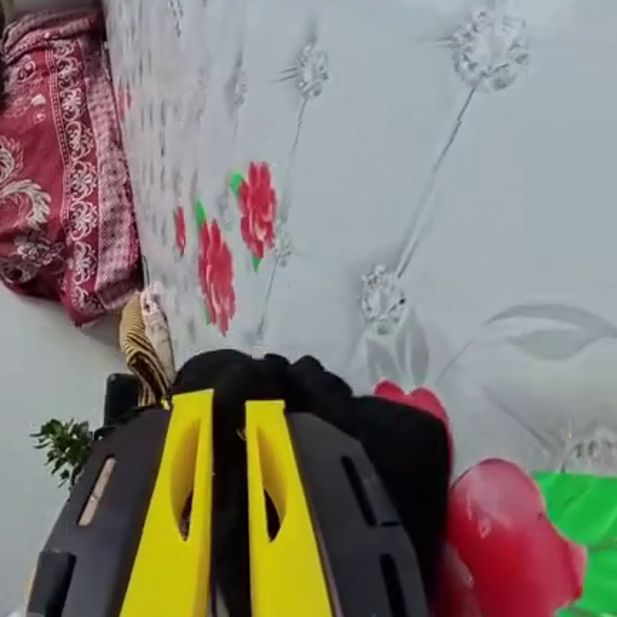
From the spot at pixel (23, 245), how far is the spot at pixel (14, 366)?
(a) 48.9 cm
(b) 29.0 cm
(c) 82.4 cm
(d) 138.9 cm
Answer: a
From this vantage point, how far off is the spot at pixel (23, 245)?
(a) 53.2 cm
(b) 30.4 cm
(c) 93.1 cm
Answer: c
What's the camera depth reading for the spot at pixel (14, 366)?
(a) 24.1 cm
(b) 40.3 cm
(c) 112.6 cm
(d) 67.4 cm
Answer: c
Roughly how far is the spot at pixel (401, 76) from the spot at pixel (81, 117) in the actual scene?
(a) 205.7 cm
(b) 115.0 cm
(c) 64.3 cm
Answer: b
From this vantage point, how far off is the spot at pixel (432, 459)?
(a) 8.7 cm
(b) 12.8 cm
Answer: b
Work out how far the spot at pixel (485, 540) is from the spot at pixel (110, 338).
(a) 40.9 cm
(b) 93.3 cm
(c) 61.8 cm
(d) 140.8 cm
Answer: d
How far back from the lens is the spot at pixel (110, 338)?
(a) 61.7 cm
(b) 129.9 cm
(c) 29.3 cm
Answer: b
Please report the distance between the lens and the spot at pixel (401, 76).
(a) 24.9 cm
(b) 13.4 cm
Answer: b
